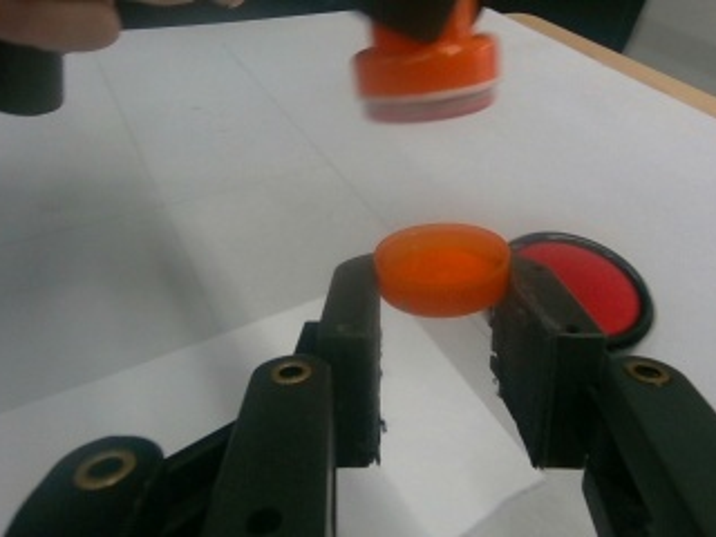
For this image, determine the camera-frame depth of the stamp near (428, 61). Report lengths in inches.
3.1 in
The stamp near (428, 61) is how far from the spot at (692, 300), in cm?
19.9 cm
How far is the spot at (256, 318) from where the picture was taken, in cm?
19.8 cm
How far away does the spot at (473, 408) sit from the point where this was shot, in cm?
17.0 cm
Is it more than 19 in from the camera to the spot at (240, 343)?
no
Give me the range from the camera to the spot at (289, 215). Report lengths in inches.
9.6 in
